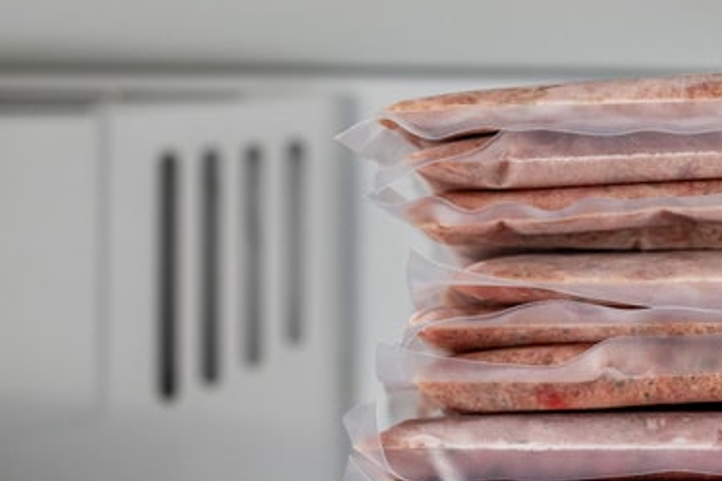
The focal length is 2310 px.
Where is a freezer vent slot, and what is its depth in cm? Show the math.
Location: (228, 261)
Opposite edges: (207, 389), (248, 143)
Span in pixels = sqrt((248 - 207)**2 + (389 - 143)**2) = 249 px
Actual span ~ 7.5 cm
Distance = focal length * actual span / span in pixels = 2310 * 7.5 / 249 = 69.6 cm
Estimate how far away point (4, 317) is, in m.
0.696
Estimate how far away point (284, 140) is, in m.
0.700
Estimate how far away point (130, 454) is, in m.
0.694
